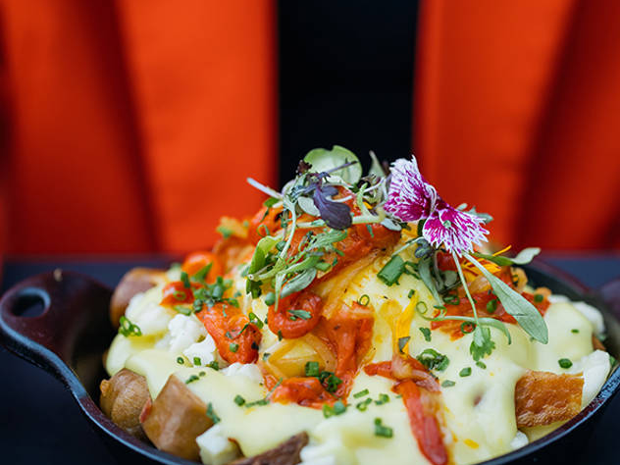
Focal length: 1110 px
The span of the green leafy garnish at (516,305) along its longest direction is 3.5 cm.
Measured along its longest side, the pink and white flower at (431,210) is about 3.3 cm.
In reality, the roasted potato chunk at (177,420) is 2.3 cm wide.
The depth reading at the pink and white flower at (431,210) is 33.6 cm.
